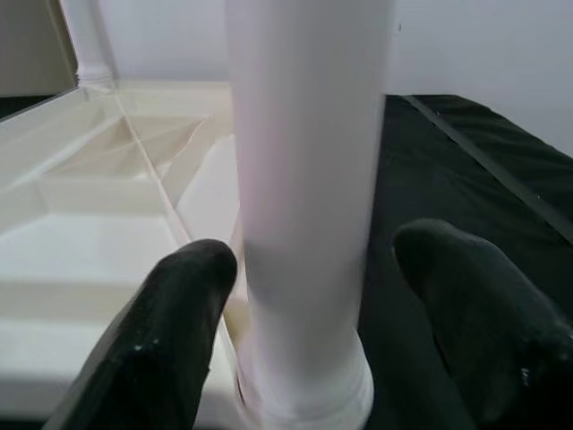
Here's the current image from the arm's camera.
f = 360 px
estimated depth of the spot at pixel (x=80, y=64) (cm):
52.4
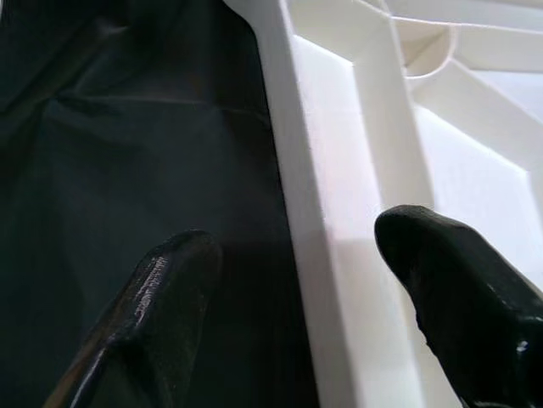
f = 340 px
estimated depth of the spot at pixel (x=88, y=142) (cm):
12.4
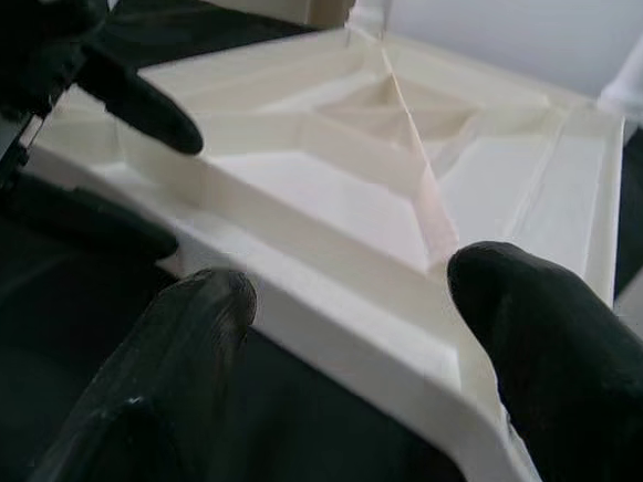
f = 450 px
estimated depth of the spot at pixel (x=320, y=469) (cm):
15.8
